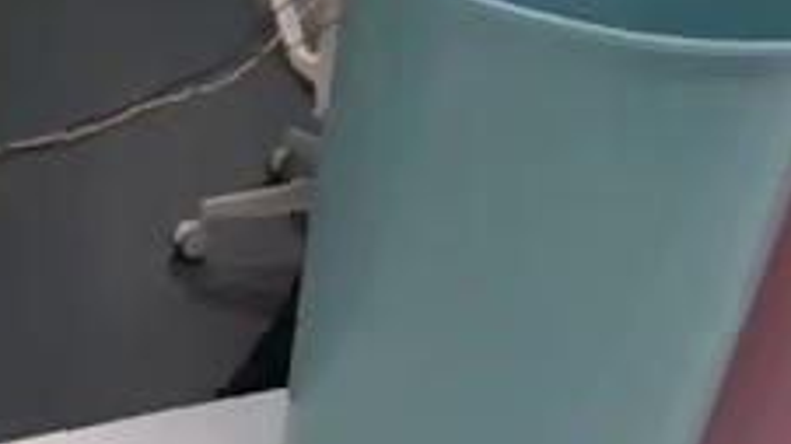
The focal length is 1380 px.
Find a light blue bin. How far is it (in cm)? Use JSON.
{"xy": [547, 197], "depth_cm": 39.2}
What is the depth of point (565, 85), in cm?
37.3
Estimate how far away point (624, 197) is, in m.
0.39
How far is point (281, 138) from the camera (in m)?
2.92
